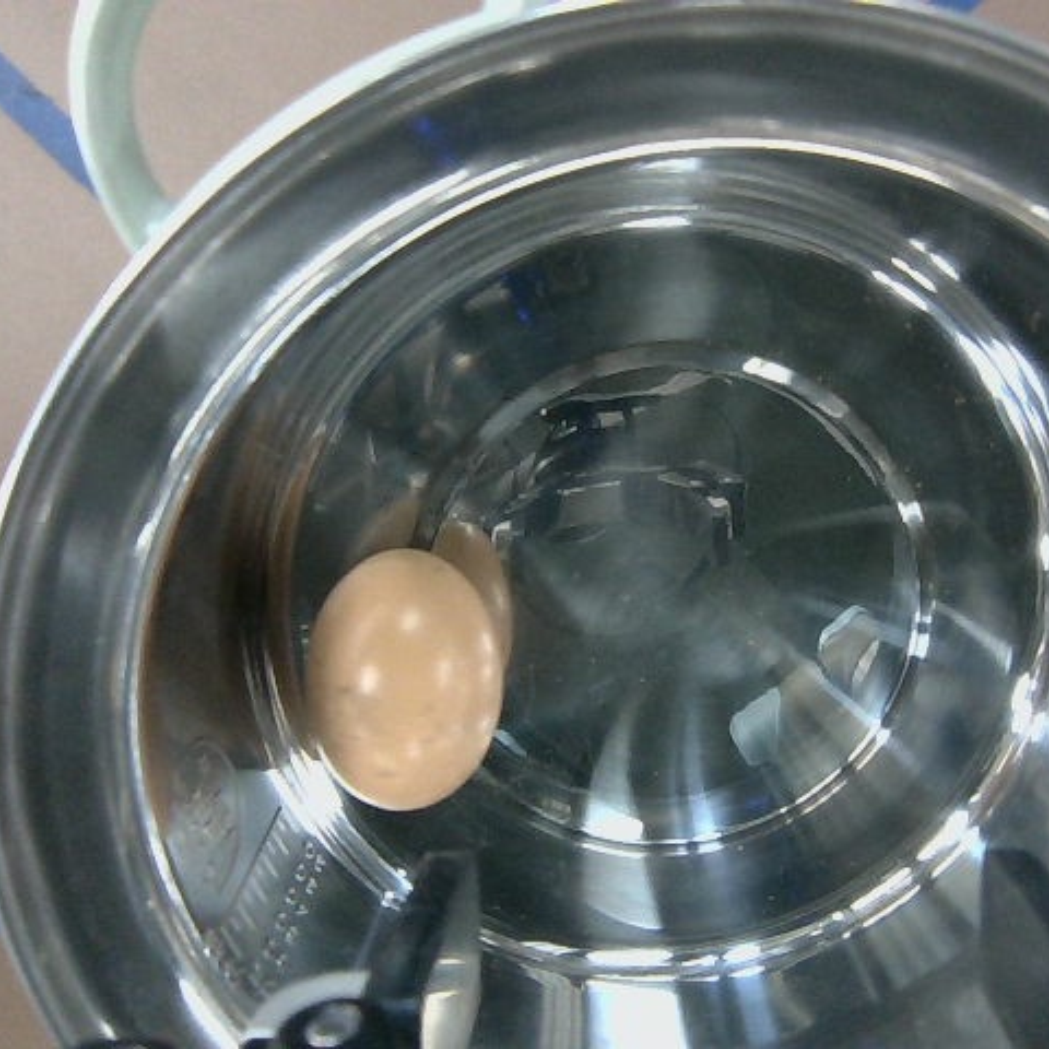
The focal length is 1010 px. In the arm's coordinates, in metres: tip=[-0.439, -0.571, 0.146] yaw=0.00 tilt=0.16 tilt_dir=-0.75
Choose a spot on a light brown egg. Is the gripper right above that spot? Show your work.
Light brown egg: pixel (405, 680)
Where the gripper would land: (641, 651)
Gap right in the picture ≈ -0.058 m
Gap up in the picture ≈ 0.008 m (measured in the arm's xy plane; from this camera angle, the point appears below the landing spot)
Picture right, in the arm's axes = (cos(yaw), sin(yaw)) = (cos(0.00), sin(0.00)) = (1.000, 0.000)
Picture up, in the arm's axes = (-sin(yaw), cos(yaw)) = (0.000, 1.000)
Move = gap right * picture right + gap up * picture up = -0.058 * (1.000, 0.000) + 0.008 * (0.000, 1.000) = (-0.058, 0.008) m
Target = tip + move = (-0.439, -0.571) + (-0.058, 0.008) = (-0.497, -0.563) m
Distance to move = sqrt((-0.058)^2 + 0.008^2) = 0.059 m
Lined up (within 0.02 m)? 0.059 >= 0.02, so no
